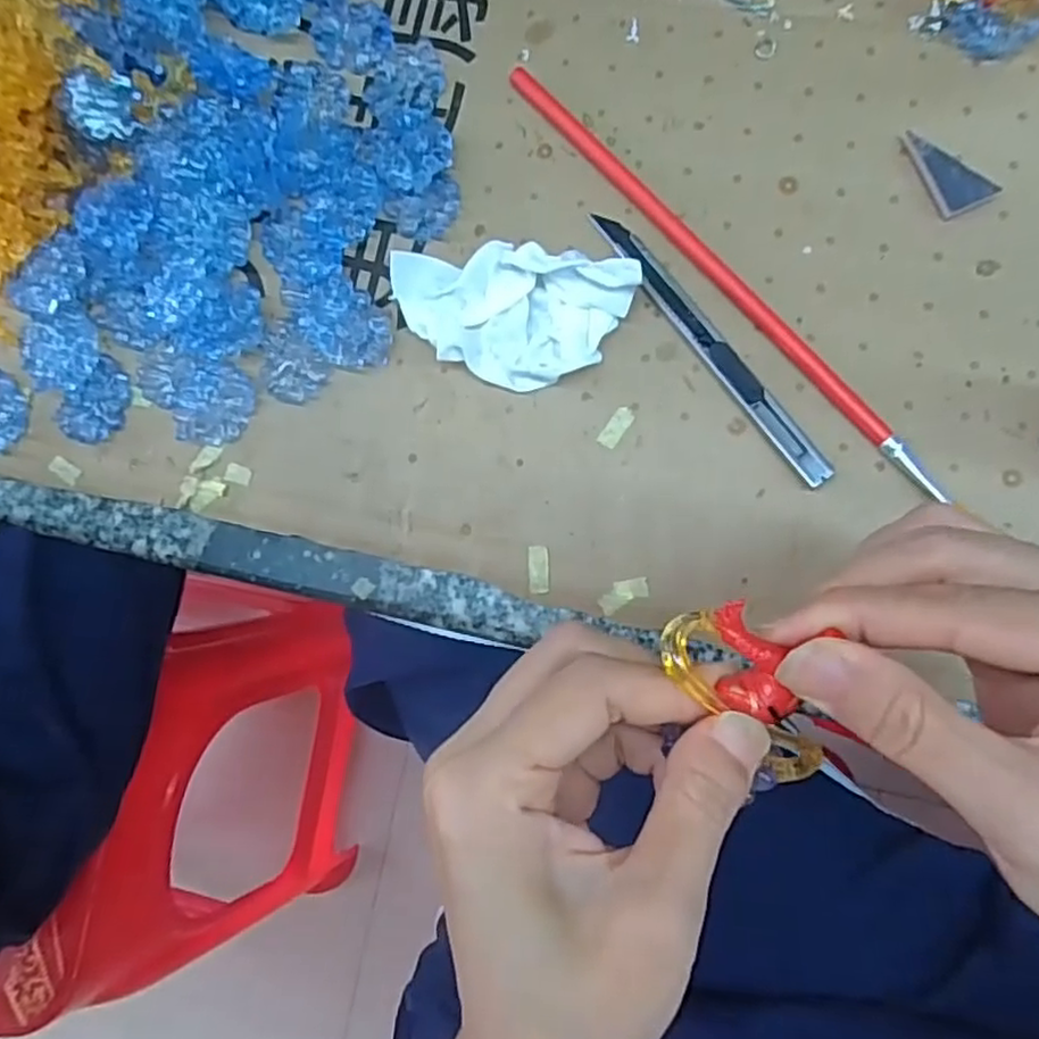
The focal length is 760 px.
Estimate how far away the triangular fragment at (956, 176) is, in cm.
29.2
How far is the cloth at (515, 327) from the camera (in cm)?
30.1
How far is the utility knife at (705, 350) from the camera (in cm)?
29.7
